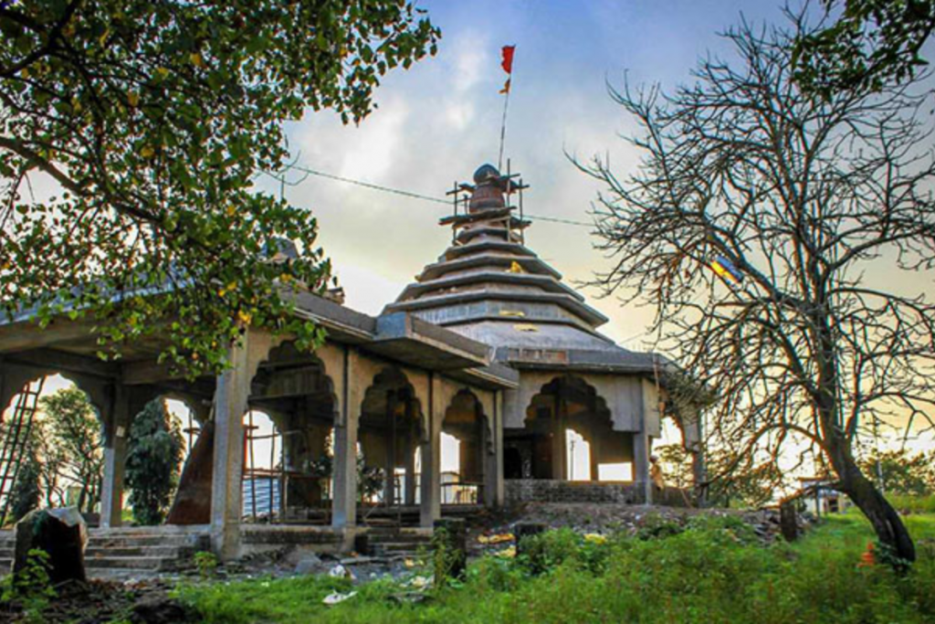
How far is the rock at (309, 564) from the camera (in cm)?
1245.3
